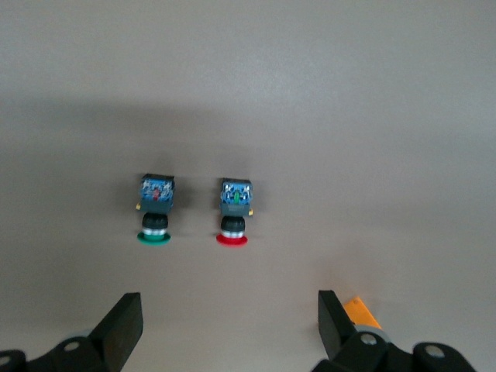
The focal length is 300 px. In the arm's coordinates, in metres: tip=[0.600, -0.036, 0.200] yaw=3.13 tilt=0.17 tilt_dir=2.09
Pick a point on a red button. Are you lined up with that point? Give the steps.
Red button: at (232, 213)
Where the gripper would land: (224, 197)
Gap right in the image ≈ 0.008 m
Gap up in the image ≈ -0.019 m
Image right, in the arm's axes = (cos(yaw), sin(yaw)) = (cos(3.13), sin(3.13)) = (-1.000, 0.012)
Image up, in the arm's axes = (-sin(yaw), cos(yaw)) = (-0.012, -1.000)
Move = gap right * image right + gap up * image up = 0.008 * (-1.000, 0.012) + (-0.019) * (-0.012, -1.000) = (-0.008, 0.019) m
Goal = tip + move = (0.600, -0.036) + (-0.008, 0.019) = (0.592, -0.017) m
Distance to move = sqrt((-0.008)^2 + 0.019^2) = 0.021 m
Lined up (within 0.02 m)? 0.021 >= 0.02, so no
